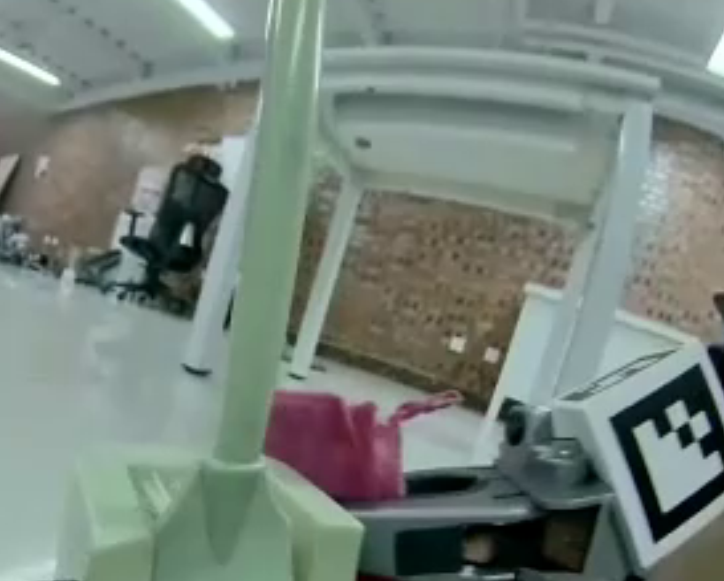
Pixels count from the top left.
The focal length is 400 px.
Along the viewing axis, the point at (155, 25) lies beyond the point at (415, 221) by 67 cm.
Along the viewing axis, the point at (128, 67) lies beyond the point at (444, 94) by 372 cm.
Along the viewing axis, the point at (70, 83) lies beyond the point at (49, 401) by 440 cm.
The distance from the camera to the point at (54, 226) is 444 cm.
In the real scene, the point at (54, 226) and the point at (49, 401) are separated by 550 cm, point to point.
